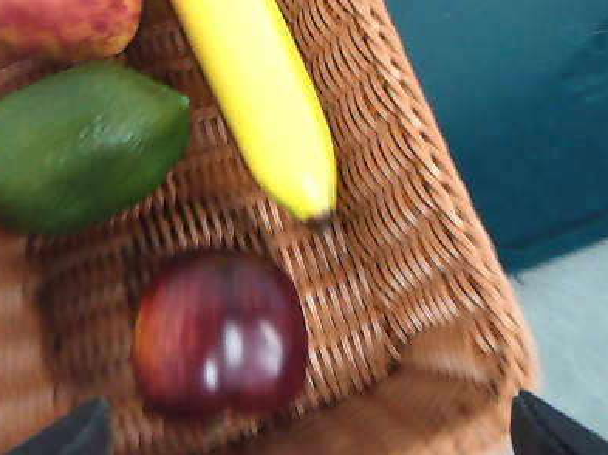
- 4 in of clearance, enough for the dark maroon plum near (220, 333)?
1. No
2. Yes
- 2. Yes
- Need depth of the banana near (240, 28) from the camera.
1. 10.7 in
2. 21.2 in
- 1. 10.7 in
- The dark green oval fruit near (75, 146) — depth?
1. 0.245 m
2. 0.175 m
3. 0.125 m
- 1. 0.245 m
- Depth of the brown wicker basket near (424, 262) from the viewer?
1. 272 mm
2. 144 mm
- 1. 272 mm
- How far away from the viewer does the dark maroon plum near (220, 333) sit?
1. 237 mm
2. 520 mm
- 1. 237 mm
